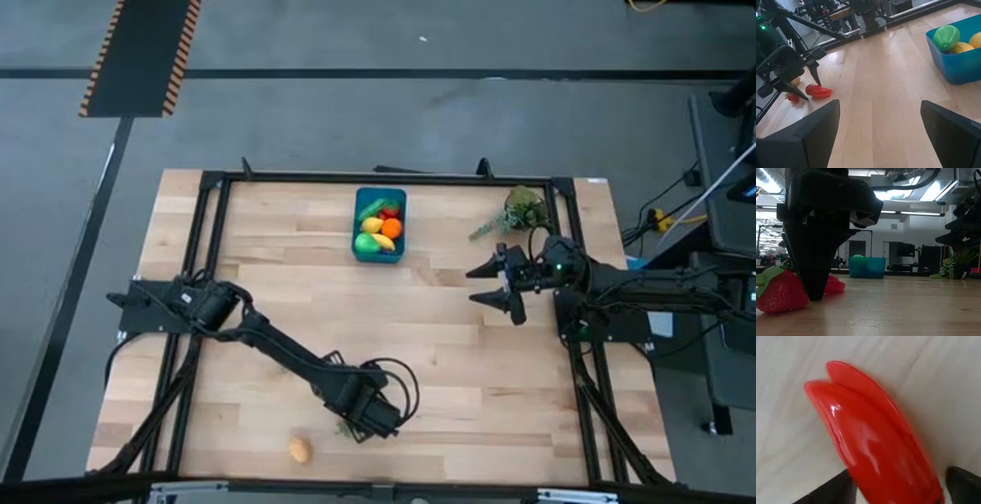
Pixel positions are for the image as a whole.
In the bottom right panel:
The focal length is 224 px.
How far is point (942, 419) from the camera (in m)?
0.090
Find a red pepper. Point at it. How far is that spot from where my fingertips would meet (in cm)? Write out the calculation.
Where the fingertips would meet: at (898, 476), depth ≈ 11.0 cm
Red pepper: at (875, 455), depth ≈ 8.3 cm
Ahead = object depth - fingertip depth = 8.3 - 11.0 = -2.7 cm
Right of the fingertips ≈ -1.1 cm
Down from the fingertips ≈ -1.2 cm
Distance = √(ahead² + right² + down²) = √((-2.7)² + (-1.1)² + (-1.2)²) = 3.2 cm
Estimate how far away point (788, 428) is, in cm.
10.3
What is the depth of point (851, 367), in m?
0.085
